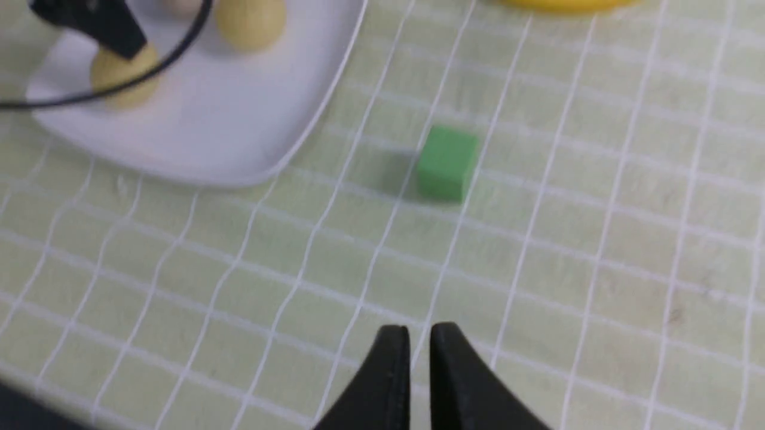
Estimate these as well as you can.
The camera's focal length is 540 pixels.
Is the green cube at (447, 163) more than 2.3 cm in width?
yes
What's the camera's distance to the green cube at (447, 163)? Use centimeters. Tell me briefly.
Seen from the camera, the green cube at (447, 163) lies at a depth of 36.8 cm.
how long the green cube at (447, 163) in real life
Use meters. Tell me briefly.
At full length, the green cube at (447, 163) measures close to 0.055 m.
